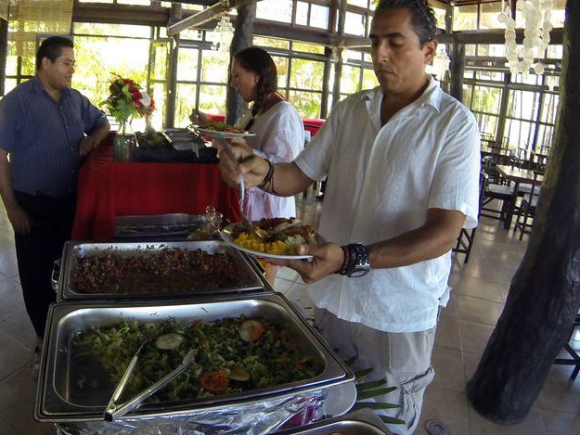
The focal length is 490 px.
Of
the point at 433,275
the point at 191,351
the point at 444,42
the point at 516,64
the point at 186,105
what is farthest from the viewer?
the point at 186,105

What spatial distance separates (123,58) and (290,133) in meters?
7.50

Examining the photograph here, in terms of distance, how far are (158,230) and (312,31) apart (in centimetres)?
901

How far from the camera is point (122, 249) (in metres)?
1.73

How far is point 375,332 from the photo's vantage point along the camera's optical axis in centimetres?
146

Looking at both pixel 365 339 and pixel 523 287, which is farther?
pixel 523 287

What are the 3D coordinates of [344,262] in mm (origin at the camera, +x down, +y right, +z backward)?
(103, 124, -1201)

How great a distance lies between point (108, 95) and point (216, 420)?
2.06 metres

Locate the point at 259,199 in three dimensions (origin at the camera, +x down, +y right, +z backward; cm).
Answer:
(-10, -18, -275)

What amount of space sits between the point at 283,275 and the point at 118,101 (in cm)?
209

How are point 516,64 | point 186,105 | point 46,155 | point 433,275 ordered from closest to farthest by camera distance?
point 433,275, point 46,155, point 516,64, point 186,105

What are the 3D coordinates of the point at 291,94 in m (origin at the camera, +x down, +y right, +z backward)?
(-2.71, 0.02, -10.71)

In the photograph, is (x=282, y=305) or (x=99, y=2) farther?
(x=99, y=2)

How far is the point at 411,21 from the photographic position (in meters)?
1.27

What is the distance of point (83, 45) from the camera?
8.39 metres

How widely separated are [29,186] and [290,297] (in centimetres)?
198

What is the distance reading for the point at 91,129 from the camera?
264cm

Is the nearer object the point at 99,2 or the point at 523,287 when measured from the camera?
the point at 523,287

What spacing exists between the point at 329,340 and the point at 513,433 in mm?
1527

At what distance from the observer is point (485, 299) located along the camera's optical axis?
411cm

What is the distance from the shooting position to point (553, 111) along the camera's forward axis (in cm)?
1044

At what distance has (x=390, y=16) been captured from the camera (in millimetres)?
1275

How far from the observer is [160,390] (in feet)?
3.47
